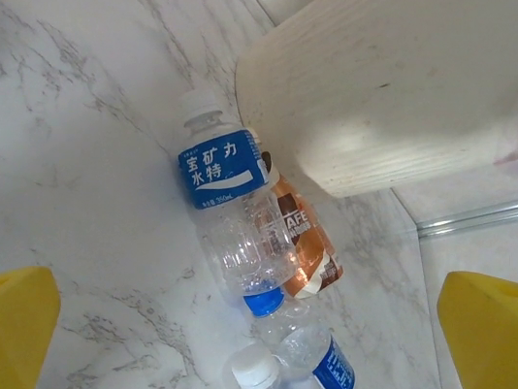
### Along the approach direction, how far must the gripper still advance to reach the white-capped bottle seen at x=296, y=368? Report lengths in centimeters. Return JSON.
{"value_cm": 11.1}

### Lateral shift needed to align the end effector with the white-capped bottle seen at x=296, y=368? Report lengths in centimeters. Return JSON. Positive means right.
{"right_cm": 3.7}

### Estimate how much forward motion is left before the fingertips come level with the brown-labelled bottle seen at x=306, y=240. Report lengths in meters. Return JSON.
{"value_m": 0.193}

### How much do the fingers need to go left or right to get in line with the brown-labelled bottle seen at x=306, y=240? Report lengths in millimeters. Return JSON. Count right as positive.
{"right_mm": 50}

